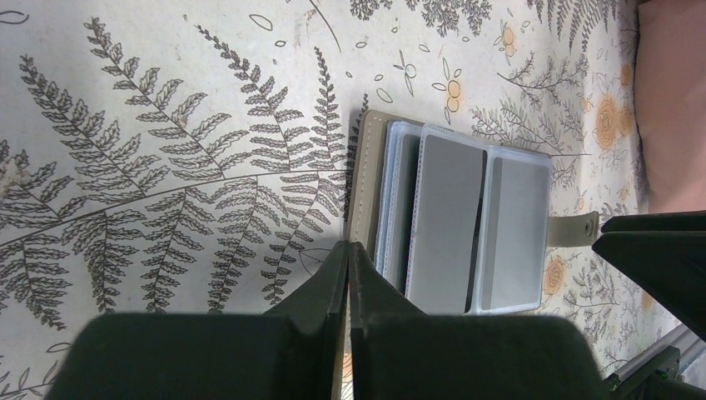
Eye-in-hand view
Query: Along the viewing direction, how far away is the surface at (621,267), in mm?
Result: about 191 millimetres
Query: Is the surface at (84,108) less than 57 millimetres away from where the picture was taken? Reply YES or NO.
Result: NO
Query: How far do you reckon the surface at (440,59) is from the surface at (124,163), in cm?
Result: about 14.6 centimetres
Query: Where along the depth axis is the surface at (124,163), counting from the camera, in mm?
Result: about 105 millimetres
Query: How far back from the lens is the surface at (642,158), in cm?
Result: about 35.1 centimetres
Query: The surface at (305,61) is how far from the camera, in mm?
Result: about 136 millimetres
